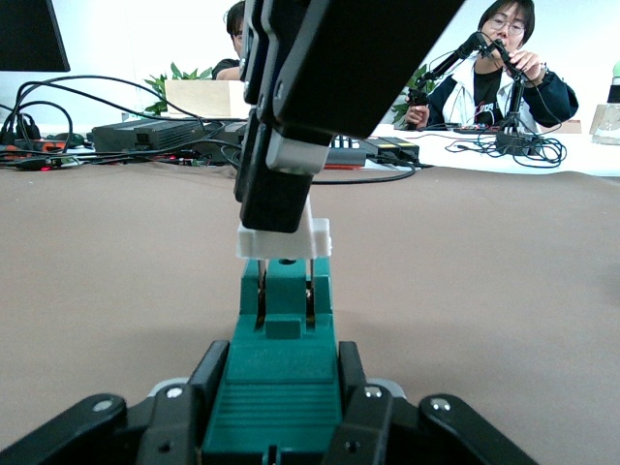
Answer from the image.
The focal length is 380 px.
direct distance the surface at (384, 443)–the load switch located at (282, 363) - 0.061 metres
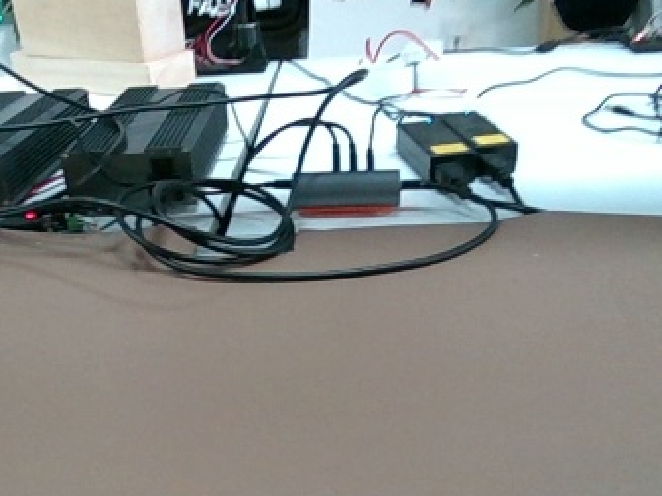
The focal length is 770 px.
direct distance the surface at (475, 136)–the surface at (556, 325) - 0.311 metres
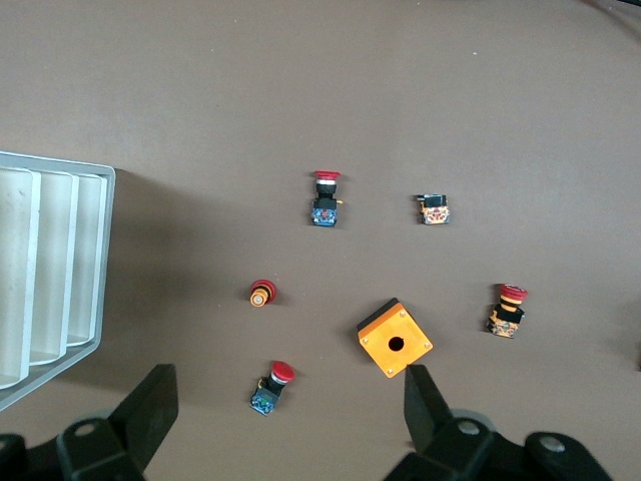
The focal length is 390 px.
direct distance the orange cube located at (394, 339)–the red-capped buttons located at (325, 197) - 0.221 metres
